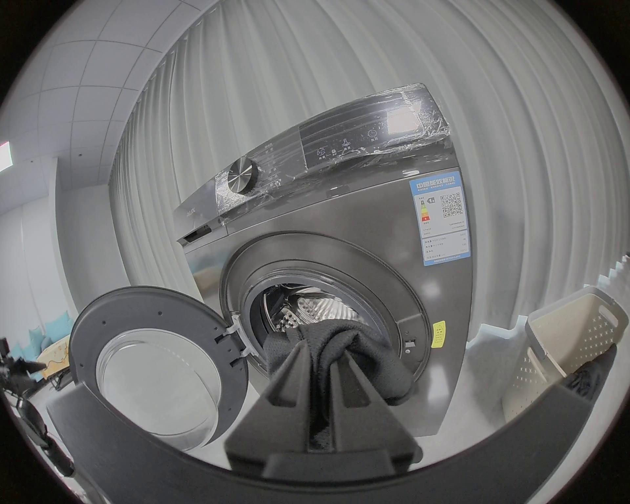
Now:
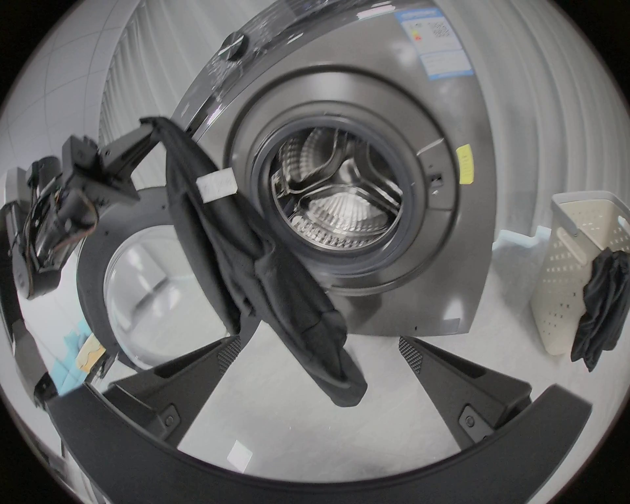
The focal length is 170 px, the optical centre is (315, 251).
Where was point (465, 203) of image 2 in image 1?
[433, 360]
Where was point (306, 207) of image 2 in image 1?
[294, 302]
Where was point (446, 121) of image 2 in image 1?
[429, 300]
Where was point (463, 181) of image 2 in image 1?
[434, 346]
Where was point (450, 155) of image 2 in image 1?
[426, 326]
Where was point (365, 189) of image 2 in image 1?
hidden
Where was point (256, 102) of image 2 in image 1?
[257, 242]
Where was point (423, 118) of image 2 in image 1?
[407, 297]
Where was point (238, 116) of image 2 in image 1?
[239, 247]
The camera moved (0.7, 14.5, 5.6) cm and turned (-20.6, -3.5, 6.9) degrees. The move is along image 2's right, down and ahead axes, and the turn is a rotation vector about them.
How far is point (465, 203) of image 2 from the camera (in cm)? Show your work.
In image 1: (433, 360)
Lens distortion: too large to triangulate
Depth by eye ≈ 20.4 cm
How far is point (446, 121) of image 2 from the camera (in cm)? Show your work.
In image 1: (429, 300)
Lens distortion: too large to triangulate
Depth by eye ≈ 15.4 cm
